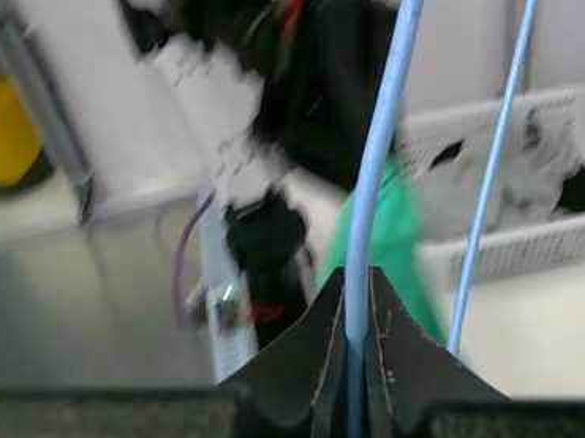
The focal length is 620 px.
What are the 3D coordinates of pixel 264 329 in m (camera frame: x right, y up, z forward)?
(-0.030, -0.127, 0.720)

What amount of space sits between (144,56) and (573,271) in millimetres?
544

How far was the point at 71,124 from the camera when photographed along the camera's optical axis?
917 mm

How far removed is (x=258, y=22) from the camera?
36.3 centimetres

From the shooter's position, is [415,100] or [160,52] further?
[415,100]

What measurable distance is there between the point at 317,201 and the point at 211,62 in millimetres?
306

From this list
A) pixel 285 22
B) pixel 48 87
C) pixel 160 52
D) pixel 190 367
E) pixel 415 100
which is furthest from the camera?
pixel 415 100

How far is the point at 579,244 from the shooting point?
683mm

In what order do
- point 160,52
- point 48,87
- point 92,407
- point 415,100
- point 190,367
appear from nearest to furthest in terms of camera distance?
point 92,407, point 160,52, point 190,367, point 48,87, point 415,100

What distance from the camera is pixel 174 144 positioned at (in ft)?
3.178

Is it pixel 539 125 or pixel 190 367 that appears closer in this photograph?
pixel 539 125

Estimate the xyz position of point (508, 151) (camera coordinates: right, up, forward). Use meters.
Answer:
(0.245, 0.077, 0.677)

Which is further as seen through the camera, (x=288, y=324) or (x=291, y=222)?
(x=288, y=324)

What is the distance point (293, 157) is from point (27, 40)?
61.4 centimetres

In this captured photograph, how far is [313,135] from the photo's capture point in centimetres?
34.4

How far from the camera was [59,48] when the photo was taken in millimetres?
848

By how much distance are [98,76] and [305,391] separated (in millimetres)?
874

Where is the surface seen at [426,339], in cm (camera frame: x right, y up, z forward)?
(2.1, -1.9, 9.7)

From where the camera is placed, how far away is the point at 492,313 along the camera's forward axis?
0.685m

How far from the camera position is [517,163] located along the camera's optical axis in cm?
67.3

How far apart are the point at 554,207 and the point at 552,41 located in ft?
1.338

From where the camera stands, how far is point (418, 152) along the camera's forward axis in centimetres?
84.5

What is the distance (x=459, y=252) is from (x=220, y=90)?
0.303 metres
